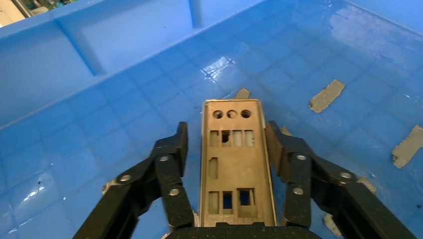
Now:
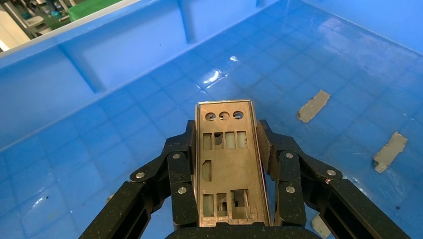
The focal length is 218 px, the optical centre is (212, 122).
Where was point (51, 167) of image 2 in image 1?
[45, 151]
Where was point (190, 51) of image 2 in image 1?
[196, 36]
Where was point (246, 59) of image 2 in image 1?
[255, 45]
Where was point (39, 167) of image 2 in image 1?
[32, 151]
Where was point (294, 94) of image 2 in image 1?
[305, 83]
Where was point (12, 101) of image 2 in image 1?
[4, 79]
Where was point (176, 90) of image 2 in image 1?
[180, 76]
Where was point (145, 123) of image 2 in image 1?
[147, 108]
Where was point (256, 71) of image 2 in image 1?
[265, 58]
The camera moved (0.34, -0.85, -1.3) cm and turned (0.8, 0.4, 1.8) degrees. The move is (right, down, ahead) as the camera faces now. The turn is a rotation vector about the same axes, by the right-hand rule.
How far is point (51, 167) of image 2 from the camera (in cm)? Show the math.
Same point in image 1: (45, 151)
Lens distortion: small
With the camera's turn undone = (45, 151) rotated by (-0.8, -0.4, -1.8) degrees = (43, 160)
Shift in x = 43 - 51 = -8 px, too small to triangulate
Estimated depth ≈ 19.2 cm
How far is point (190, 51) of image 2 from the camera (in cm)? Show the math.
Same point in image 1: (196, 36)
Lens distortion: small
With the camera's turn undone = (196, 36) rotated by (-0.8, -0.4, -1.8) degrees = (192, 40)
Shift in y = 40 - 51 = -11 px
Pixels from centre = 40 - 122 = -82 px
Depth = (focal length * move down - pixels from centre * move ahead) / shift = (218 * (-0.85) - (-82) * (-1.3)) / (-11) = (-185.3 - 106.6) / (-11) = -291.9 / (-11) = 26.5 cm
